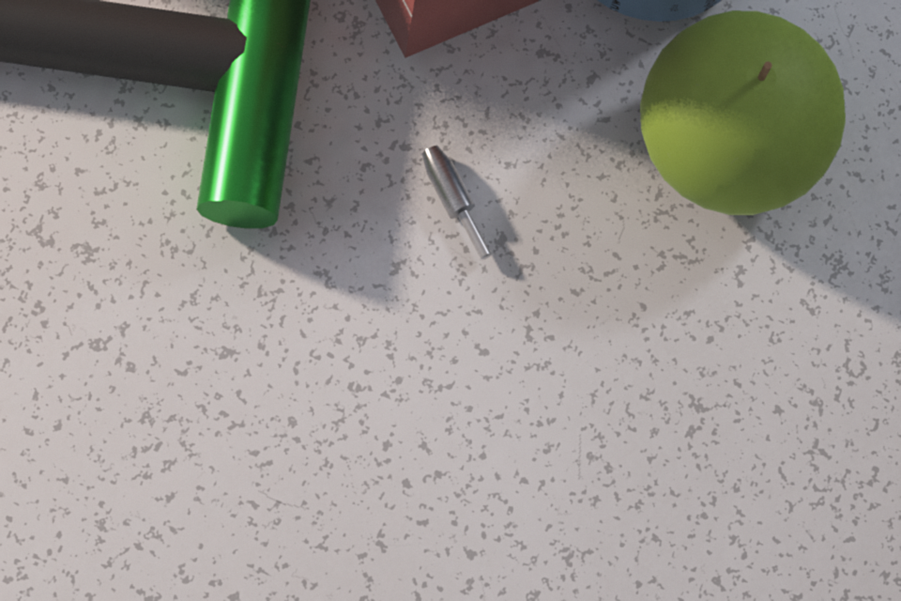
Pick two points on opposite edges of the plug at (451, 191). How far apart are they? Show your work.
Real size ≈ 4.2 cm
Edge pixels: (429, 148), (486, 257)
Size in the image = √((486 - 429)² + (257 - 148)²) = 123 px
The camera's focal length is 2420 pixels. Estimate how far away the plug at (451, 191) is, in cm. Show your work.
Depth = focal length × real size / size in the image = 2420 × 4.2 / 123 = 82.6 cm
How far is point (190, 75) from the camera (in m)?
0.801
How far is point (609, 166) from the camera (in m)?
0.824
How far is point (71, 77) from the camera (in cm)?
81.8
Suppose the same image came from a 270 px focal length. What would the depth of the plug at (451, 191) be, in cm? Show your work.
Depth = focal length × real size / size in the image = 270 × 4.2 / 123 = 9.2 cm
